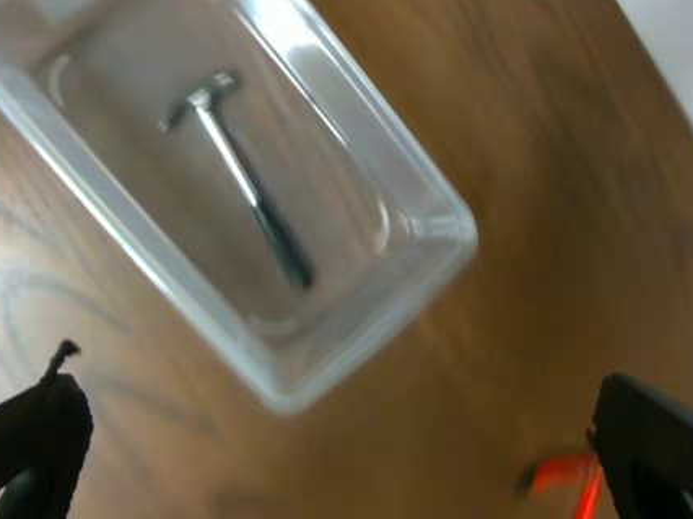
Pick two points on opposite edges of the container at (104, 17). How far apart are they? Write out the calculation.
True size ≈ 18.8 cm
Opposite edges: (106, 226), (329, 29)
Size in pixels = √((329 − 106)² + (226 − 29)²) = 298 px
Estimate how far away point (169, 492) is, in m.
0.416
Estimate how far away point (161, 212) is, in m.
0.414
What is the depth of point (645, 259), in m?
0.515
